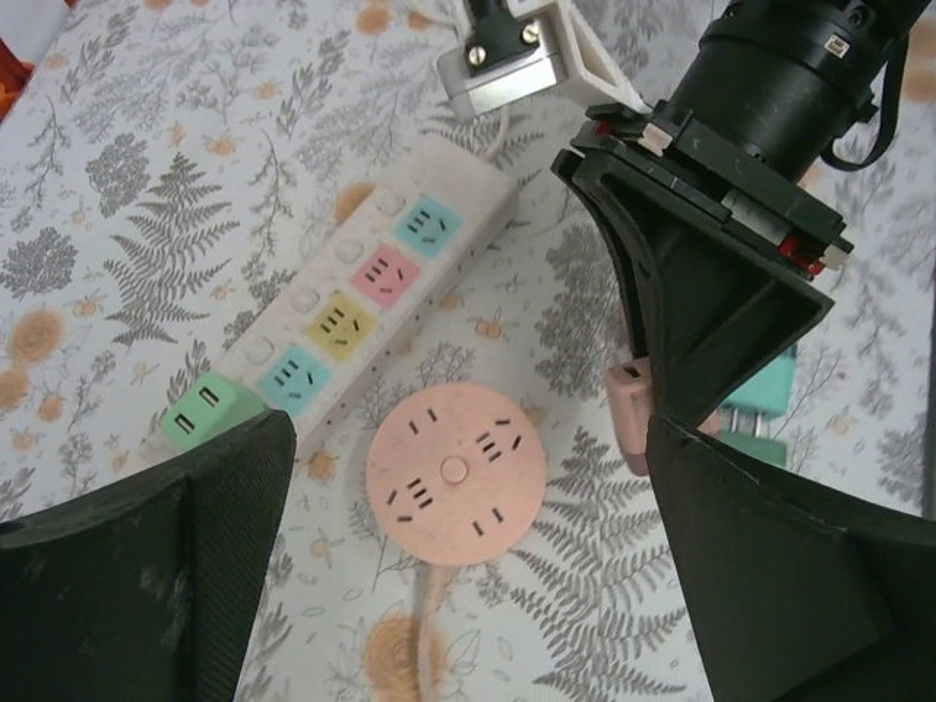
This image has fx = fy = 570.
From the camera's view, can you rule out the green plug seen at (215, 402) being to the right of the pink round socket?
yes

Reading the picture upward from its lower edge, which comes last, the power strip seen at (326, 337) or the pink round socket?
the power strip

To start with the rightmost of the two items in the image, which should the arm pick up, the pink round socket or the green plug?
the pink round socket

